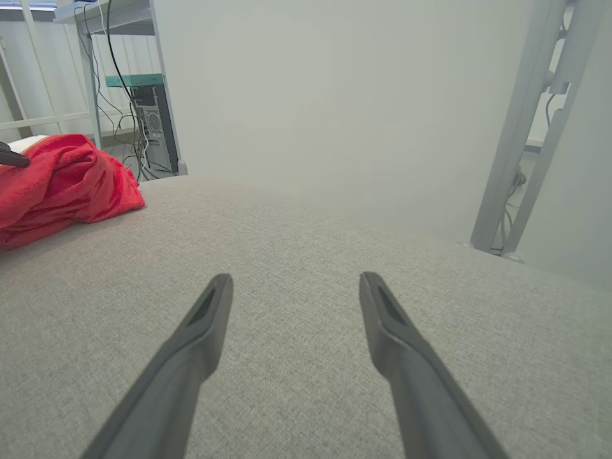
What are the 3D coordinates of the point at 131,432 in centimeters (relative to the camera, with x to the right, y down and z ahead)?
(-3.1, 3.6, 5.1)

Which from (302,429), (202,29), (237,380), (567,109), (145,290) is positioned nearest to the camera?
(302,429)

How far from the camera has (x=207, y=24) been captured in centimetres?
77.0

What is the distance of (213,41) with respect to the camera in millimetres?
781

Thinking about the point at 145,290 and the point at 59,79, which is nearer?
the point at 145,290

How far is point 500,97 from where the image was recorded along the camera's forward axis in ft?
1.502

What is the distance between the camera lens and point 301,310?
18.9cm

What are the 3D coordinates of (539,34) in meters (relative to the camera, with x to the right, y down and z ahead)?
(0.292, -0.244, 0.412)

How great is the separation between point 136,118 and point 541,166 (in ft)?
5.150

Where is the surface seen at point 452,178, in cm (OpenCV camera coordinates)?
(24.0, -8.2, 53.2)

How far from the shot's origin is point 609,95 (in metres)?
0.389

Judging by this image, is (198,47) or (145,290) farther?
(198,47)

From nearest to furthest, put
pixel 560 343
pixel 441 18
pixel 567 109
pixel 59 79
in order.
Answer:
pixel 560 343
pixel 567 109
pixel 441 18
pixel 59 79

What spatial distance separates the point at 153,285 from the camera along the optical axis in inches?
8.42

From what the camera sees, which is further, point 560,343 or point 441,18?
point 441,18

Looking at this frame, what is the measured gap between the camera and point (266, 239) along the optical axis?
0.279 meters

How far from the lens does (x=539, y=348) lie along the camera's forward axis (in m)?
0.165

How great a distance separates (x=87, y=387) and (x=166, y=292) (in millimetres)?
75

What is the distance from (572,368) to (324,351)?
12.4 cm

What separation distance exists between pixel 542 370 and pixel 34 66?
8.217 ft

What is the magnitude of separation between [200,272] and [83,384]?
3.97 inches

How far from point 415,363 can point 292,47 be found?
0.703 meters

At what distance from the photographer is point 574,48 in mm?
400
